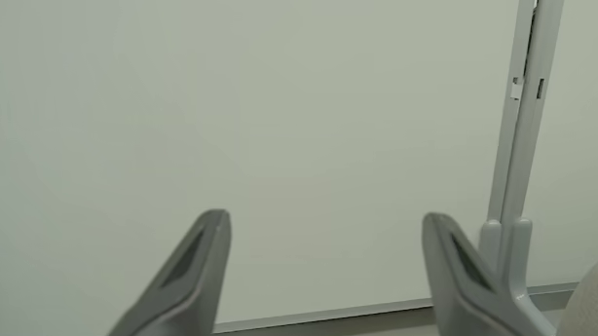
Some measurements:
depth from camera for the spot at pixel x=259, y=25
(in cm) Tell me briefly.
Maybe 69.9 cm.
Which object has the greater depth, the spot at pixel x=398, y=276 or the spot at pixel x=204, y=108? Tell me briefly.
The spot at pixel x=398, y=276 is farther.
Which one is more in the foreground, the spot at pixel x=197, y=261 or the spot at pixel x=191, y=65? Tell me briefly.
I'd say the spot at pixel x=197, y=261.
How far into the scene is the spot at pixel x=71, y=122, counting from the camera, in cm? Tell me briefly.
Its depth is about 68.5 cm.
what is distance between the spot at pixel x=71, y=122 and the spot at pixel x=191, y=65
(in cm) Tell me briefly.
The distance is about 18.7 cm.
